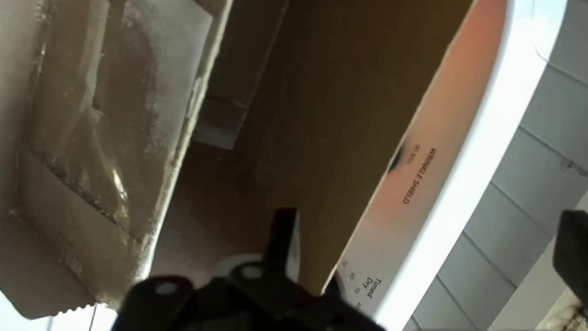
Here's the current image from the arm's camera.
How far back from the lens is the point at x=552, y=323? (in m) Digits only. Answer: 0.497
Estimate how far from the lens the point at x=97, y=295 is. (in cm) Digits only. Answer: 24.9
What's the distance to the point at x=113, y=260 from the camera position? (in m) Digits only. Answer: 0.234
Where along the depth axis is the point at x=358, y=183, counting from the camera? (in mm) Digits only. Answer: 256
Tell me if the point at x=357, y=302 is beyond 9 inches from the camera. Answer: yes
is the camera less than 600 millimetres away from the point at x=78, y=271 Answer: yes
